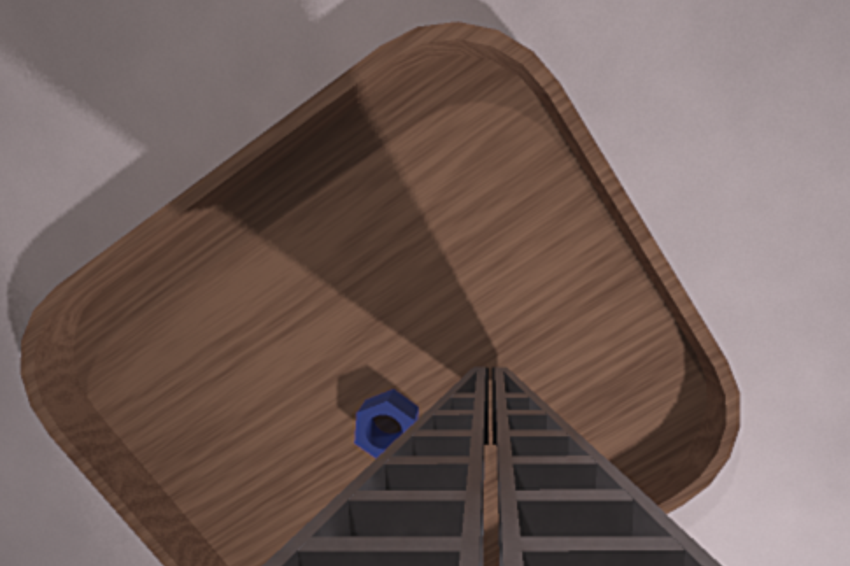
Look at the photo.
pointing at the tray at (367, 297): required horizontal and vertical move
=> left by 4.2cm, up by 2.8cm
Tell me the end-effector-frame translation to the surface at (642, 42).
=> right by 4.7cm, up by 10.9cm, forward by 0.5cm
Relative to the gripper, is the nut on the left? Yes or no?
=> yes
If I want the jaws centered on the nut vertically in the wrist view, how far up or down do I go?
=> down by 0.6cm
